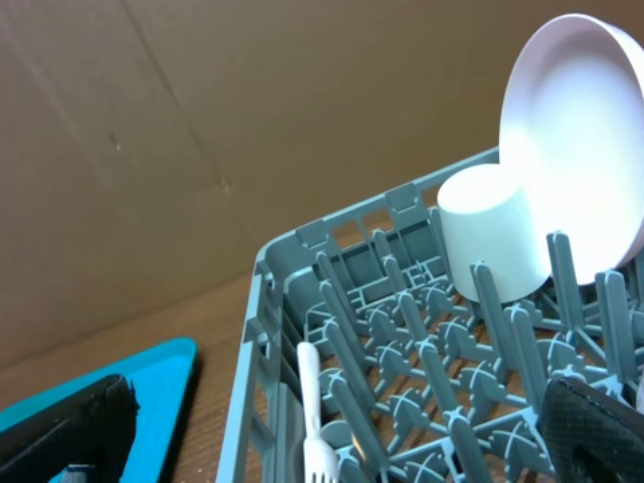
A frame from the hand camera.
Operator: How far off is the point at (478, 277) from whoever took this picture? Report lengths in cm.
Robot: Roughly 27.5 centimetres.
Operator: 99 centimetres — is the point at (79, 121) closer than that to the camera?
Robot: Yes.
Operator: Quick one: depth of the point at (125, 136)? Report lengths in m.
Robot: About 0.560 metres.
